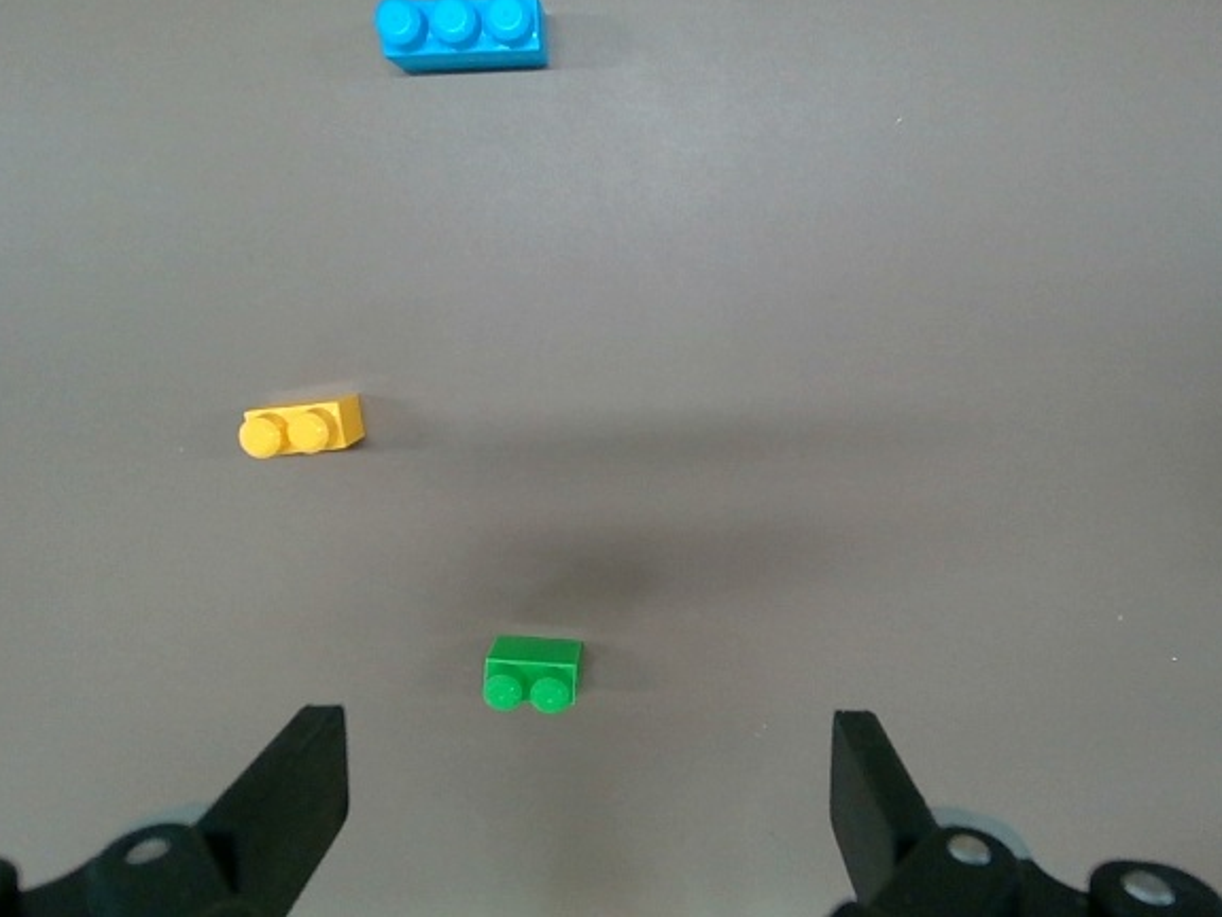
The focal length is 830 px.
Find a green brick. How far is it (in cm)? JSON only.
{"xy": [537, 671], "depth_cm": 56.0}
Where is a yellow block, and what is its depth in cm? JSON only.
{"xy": [315, 427], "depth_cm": 51.7}
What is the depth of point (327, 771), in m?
0.141
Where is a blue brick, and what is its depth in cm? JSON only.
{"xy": [452, 30], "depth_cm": 47.5}
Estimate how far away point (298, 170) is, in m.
0.537
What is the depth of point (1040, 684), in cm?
60.2
